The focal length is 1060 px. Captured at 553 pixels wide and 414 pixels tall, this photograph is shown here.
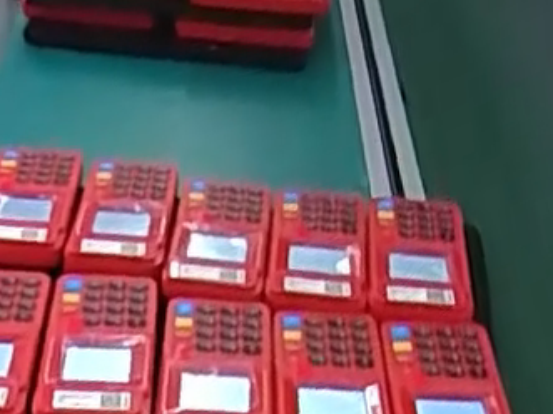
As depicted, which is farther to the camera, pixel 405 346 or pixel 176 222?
pixel 176 222

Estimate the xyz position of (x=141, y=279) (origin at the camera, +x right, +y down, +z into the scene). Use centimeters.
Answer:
(-8.0, 4.3, 62.1)

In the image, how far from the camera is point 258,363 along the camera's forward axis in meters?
0.57

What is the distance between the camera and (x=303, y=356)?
577 mm

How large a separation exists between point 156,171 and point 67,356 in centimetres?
17.1

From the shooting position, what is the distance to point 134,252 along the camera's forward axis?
0.64m

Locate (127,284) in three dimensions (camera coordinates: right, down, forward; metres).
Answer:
(-0.087, 0.046, 0.617)

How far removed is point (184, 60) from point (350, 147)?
0.507 ft

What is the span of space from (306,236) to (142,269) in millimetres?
104

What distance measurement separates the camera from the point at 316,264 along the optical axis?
63.2 centimetres

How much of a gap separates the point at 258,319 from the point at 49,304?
4.70 inches

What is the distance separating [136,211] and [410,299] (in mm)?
182

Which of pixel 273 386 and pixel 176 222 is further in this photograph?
pixel 176 222

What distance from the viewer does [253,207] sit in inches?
26.56

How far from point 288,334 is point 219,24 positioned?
0.34 meters

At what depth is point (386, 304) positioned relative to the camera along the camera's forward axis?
0.61 meters

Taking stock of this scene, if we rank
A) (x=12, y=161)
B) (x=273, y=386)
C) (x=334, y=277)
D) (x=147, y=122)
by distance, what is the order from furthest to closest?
(x=147, y=122)
(x=12, y=161)
(x=334, y=277)
(x=273, y=386)

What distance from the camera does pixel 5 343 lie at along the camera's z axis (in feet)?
1.86

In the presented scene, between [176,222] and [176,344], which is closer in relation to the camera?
[176,344]

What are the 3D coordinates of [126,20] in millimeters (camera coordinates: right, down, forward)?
(-126, -156, 877)

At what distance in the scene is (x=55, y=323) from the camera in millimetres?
588

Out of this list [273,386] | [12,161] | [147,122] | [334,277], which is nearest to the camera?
[273,386]

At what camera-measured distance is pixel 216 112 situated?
848 millimetres
